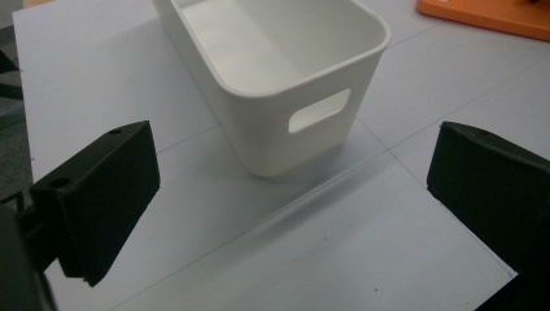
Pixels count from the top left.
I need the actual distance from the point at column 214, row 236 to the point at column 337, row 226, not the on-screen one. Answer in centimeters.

about 8.3 centimeters

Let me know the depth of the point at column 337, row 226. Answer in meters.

about 0.189 meters

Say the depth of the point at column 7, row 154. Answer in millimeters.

about 1101 millimeters

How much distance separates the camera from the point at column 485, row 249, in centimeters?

about 17.7 centimeters

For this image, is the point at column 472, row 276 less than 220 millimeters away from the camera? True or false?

true

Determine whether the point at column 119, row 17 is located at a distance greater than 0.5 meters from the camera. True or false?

false

